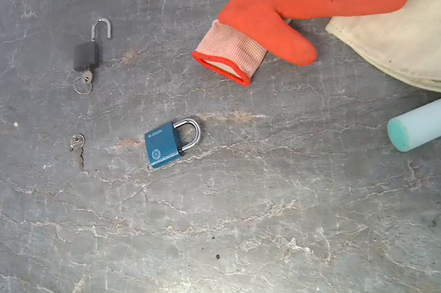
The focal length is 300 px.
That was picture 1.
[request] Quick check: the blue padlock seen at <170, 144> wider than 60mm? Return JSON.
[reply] {"estimate": false}
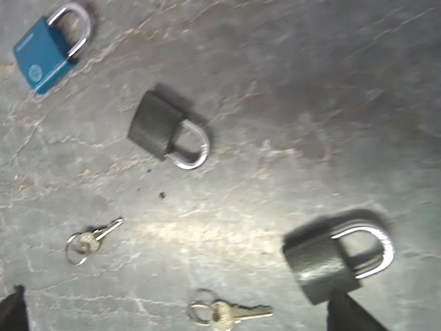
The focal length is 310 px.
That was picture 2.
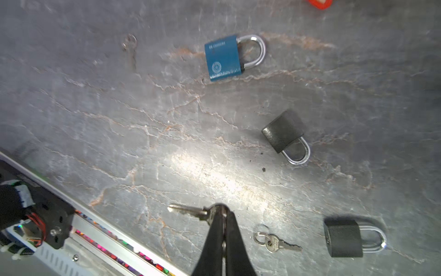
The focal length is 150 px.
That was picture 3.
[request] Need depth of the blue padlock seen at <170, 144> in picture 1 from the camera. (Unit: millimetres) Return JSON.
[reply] {"estimate_mm": 303}
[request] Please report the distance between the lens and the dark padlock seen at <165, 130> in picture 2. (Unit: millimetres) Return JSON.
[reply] {"estimate_mm": 187}
